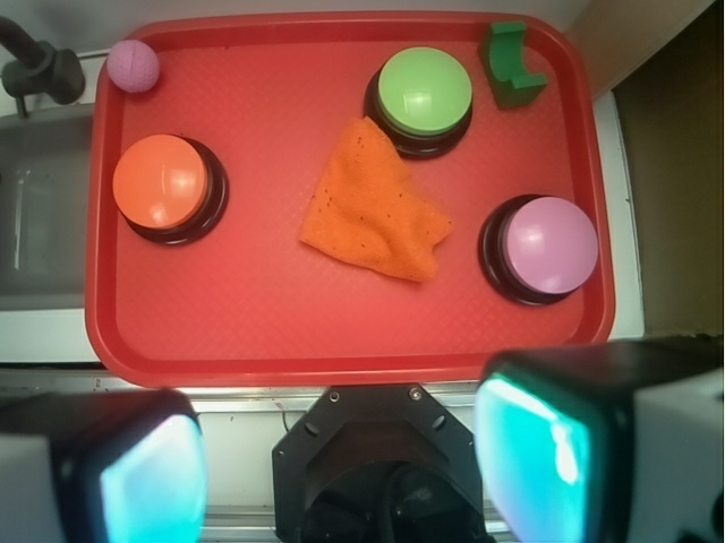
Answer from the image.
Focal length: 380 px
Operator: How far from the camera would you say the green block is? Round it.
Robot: Roughly 29cm from the viewpoint.
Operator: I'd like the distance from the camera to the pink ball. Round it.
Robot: That's 27cm.
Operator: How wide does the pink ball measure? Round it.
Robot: About 4cm.
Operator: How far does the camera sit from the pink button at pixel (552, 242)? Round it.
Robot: The pink button at pixel (552, 242) sits about 26cm away.
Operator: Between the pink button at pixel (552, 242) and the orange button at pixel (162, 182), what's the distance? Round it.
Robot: About 28cm.
